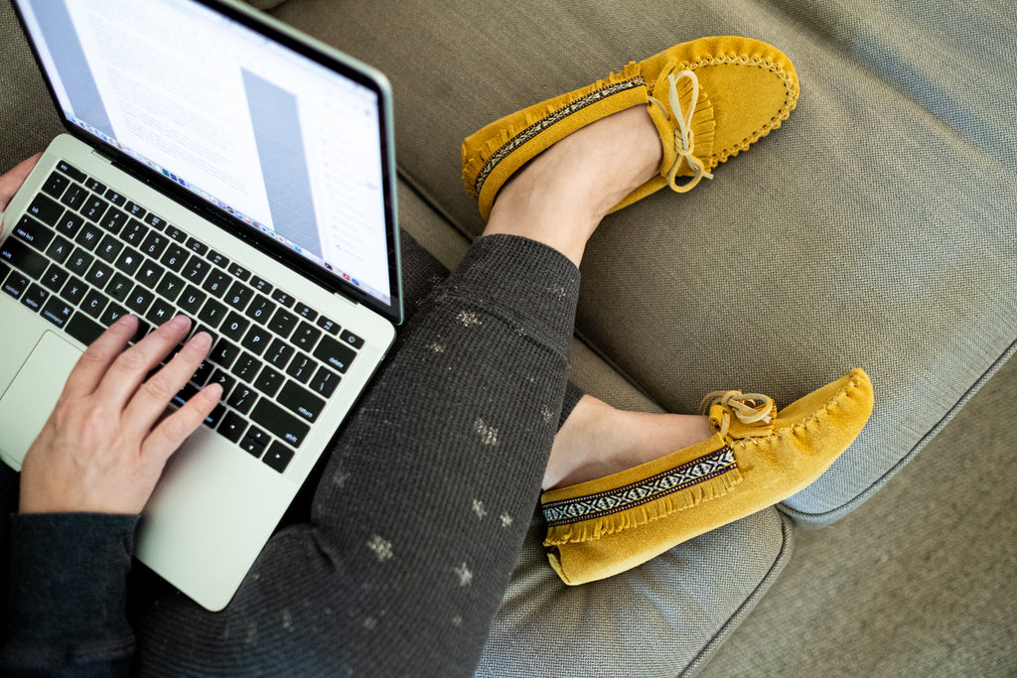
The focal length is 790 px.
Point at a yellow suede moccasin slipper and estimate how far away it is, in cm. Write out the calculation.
Location: (676, 100)
Edges: (463, 162), (796, 79)
Span in the image = sqrt((796 - 463)**2 + (162 - 79)**2) = 343 px
Physical span ~ 24.7 cm
Depth = focal length * physical span / span in the image = 790 * 24.7 / 343 = 56.9 cm
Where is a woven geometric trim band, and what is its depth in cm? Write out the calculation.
Location: (641, 490)
Edges: (547, 520), (732, 460)
Span in the image = sqrt((732 - 547)**2 + (520 - 460)**2) = 194 px
Physical span ~ 12.8 cm
Depth = focal length * physical span / span in the image = 790 * 12.8 / 194 = 52.1 cm
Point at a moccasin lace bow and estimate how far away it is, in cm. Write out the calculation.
Location: (683, 132)
Edges: (679, 72), (687, 190)
Span in the image = sqrt((687 - 679)**2 + (190 - 72)**2) = 118 px
Physical span ~ 8.5 cm
Depth = focal length * physical span / span in the image = 790 * 8.5 / 118 = 56.9 cm
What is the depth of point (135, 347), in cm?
43.0
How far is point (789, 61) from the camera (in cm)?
55.8
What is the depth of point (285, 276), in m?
0.445
